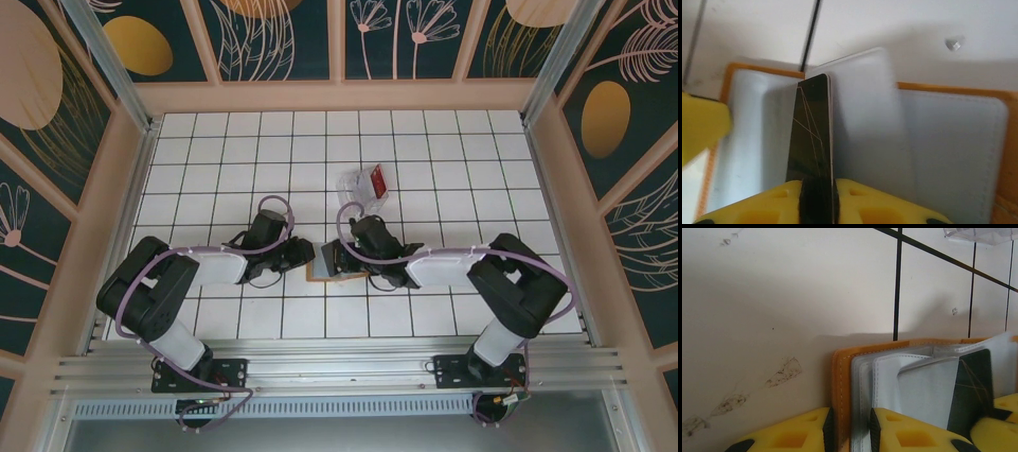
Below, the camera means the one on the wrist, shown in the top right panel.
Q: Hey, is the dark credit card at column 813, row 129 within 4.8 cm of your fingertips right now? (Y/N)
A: Y
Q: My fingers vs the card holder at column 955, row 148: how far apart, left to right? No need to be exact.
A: 5 cm right
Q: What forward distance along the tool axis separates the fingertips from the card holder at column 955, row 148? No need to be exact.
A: 1 cm
